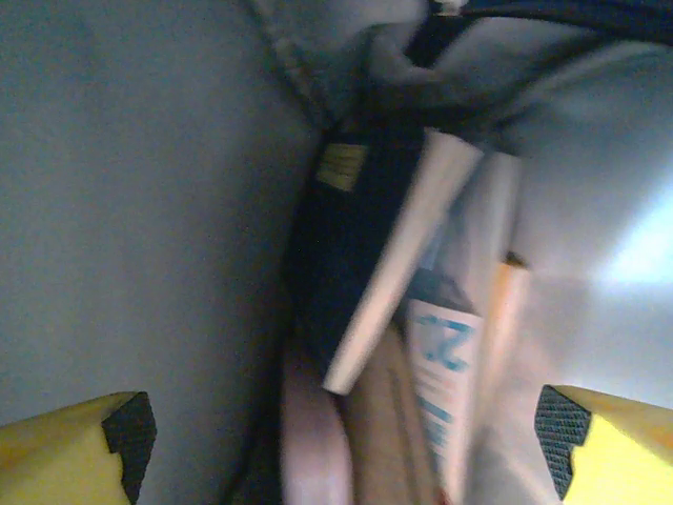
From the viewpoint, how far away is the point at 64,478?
6.6cm

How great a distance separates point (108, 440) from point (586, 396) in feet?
0.312

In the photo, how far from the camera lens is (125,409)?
83mm

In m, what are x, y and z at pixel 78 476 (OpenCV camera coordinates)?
(-0.044, 0.038, 0.069)

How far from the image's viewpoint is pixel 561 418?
0.085 m

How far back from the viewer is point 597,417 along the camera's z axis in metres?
0.073

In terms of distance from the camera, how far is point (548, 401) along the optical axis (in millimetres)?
90

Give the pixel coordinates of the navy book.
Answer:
(353, 242)

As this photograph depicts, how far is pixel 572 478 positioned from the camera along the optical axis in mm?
81

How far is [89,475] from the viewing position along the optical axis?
7.2 centimetres

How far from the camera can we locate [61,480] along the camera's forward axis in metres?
0.065

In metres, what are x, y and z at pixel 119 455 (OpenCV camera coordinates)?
(-0.044, 0.041, 0.081)

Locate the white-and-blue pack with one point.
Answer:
[447,364]
